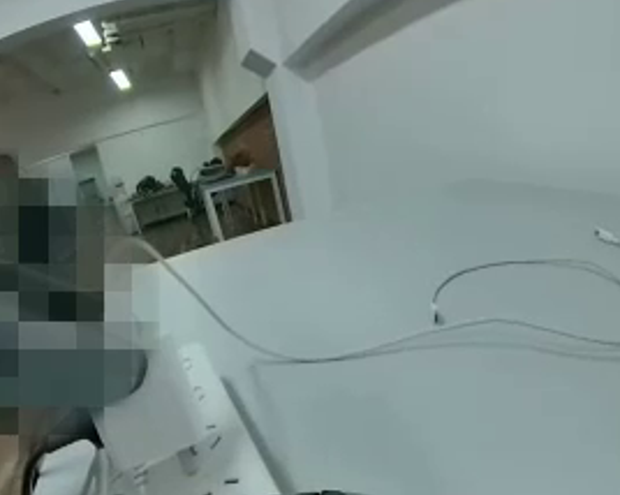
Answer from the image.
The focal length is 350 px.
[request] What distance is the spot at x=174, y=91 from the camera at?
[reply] 550.1 centimetres
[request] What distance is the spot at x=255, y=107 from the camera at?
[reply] 391.7 centimetres
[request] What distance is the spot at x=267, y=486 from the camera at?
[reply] 13.7 centimetres
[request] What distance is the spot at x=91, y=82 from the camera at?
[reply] 516.2 centimetres
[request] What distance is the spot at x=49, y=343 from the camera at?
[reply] 10.5 centimetres
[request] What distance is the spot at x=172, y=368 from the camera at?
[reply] 14.3 centimetres
